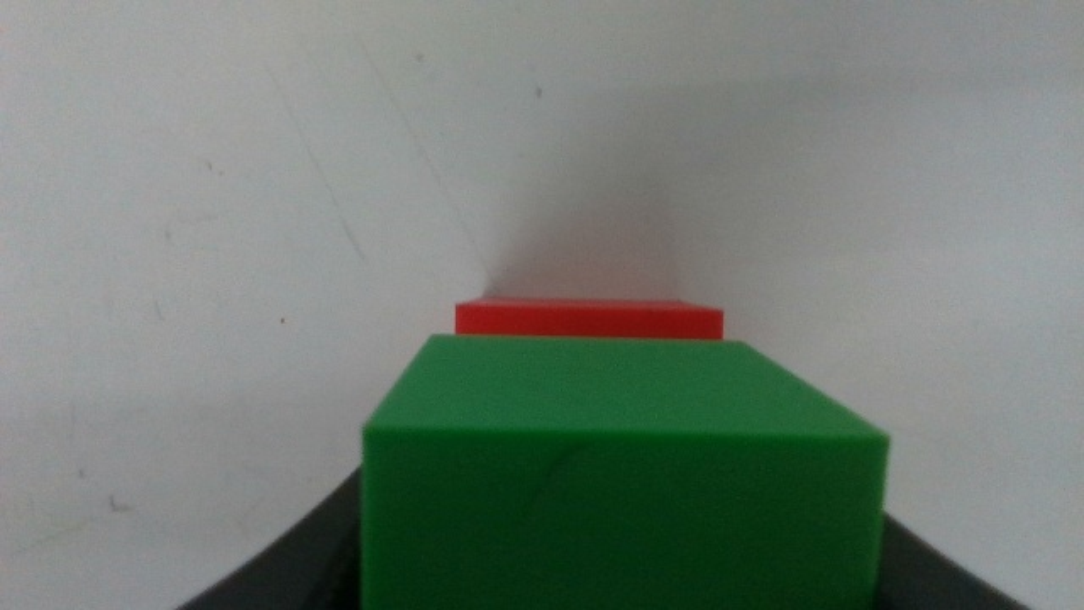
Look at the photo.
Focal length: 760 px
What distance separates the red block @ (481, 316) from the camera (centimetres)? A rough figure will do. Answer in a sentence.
It's about 17 centimeters away.
